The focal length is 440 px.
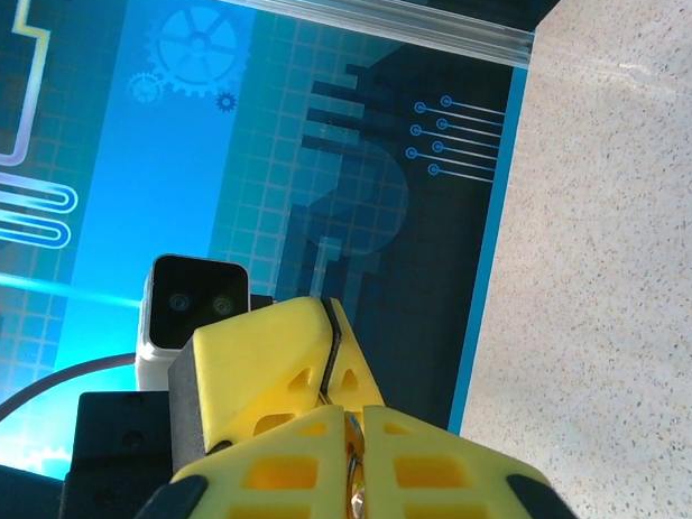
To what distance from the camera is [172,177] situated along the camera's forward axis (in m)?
0.667

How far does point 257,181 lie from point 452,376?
1.405 ft

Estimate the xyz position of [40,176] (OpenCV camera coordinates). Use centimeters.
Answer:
(-45.7, -12.4, 65.5)

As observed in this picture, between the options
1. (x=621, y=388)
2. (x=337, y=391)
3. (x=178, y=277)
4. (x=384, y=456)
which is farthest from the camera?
(x=621, y=388)

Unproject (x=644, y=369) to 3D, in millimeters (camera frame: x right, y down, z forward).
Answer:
(207, 76, 300)

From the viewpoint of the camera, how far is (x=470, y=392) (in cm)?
59.1

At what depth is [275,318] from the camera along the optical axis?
10.9 cm

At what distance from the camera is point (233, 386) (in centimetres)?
10.0

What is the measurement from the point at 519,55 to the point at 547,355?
0.489m

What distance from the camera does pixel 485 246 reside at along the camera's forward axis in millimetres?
678

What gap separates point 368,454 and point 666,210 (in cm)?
33.7

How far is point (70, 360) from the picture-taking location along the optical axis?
0.651m

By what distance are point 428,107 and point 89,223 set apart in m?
0.550

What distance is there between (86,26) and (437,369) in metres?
0.750

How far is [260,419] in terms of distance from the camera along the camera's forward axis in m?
0.101

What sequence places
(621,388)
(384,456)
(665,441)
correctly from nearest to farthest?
(384,456) → (665,441) → (621,388)

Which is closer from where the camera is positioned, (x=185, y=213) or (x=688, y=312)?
(x=688, y=312)

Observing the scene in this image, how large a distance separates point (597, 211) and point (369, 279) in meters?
0.353

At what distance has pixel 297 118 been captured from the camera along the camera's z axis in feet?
2.229

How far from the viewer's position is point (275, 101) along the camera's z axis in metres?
0.678

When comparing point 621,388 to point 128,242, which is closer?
point 621,388

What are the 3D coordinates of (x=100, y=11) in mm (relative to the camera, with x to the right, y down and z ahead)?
(-372, -376, 666)

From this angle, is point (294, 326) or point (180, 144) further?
point (180, 144)
